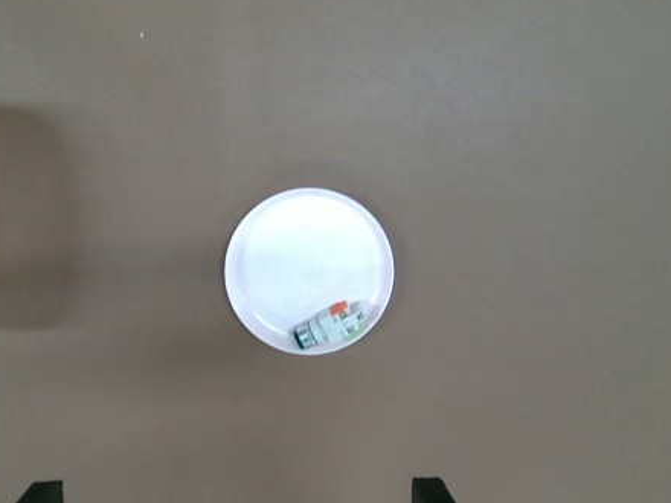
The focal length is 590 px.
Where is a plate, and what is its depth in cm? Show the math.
Location: (310, 249)
Opposite edges: (224, 271), (392, 271)
Apparent size = 392 - 224 = 168 px
Real size: about 18.5 cm
Depth = focal length * real size / apparent size = 590 * 18.5 / 168 = 65.0 cm
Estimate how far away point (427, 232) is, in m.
0.65
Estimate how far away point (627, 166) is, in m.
0.62
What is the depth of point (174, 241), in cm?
66.7
